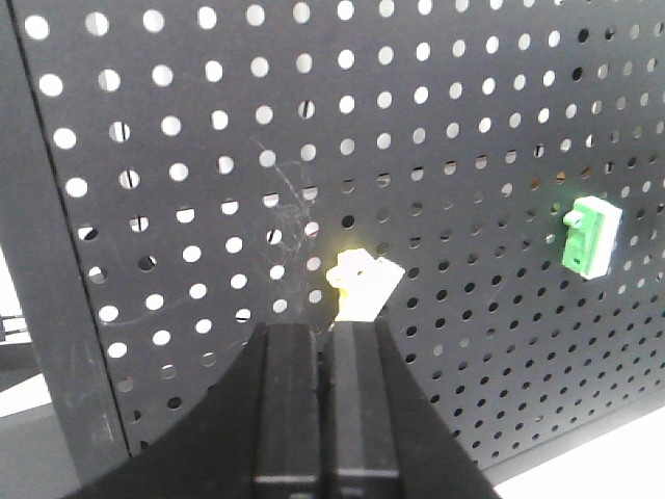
<question>Compare the depth of the green toggle and the pale yellow switch. Which is farther?</question>
<answer>The green toggle.</answer>
<question>How long do you think the green toggle is, in centimeters?</question>
<answer>Approximately 3.8 cm.</answer>
